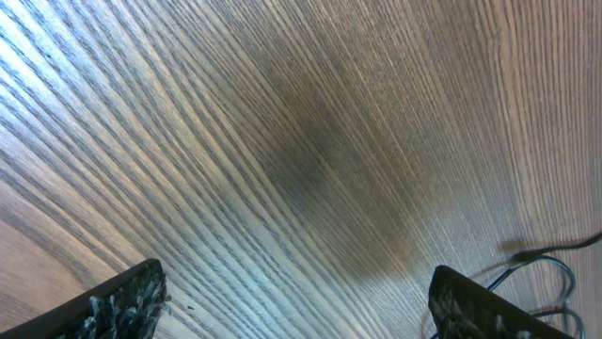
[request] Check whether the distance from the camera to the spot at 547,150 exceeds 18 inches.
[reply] No.
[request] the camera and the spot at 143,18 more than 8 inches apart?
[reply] No.
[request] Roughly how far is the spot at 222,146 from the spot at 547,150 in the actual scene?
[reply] Approx. 7.5 inches.
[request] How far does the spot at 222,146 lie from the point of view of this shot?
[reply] Approx. 5.6 inches.
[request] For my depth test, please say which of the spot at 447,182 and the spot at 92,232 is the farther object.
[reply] The spot at 447,182.
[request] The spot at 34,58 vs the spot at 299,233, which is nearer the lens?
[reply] The spot at 34,58.
